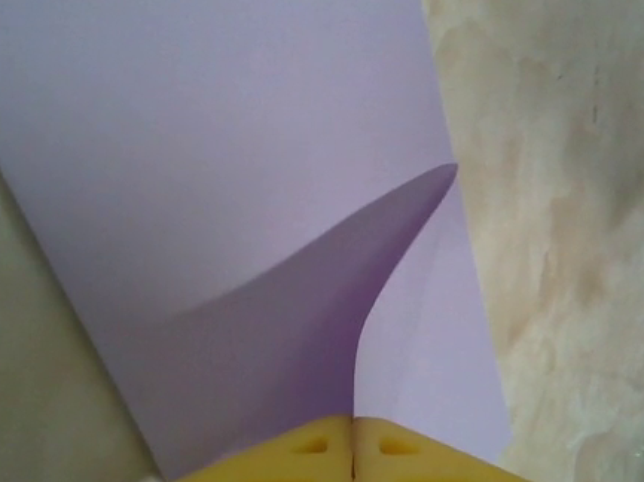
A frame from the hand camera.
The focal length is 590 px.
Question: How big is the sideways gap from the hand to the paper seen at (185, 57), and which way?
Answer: Left: 2.7 centimetres.

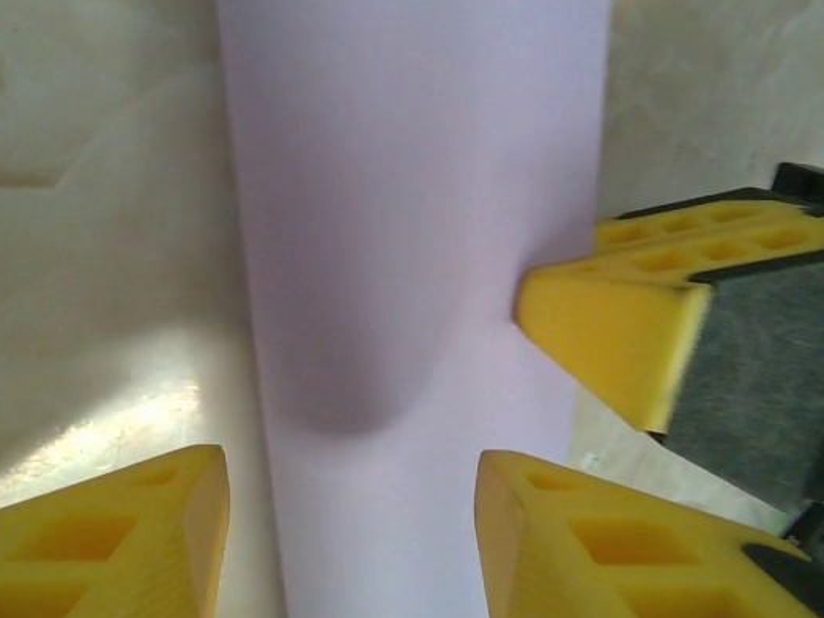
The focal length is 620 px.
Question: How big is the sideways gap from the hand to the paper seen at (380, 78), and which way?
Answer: Right: 0.5 centimetres.

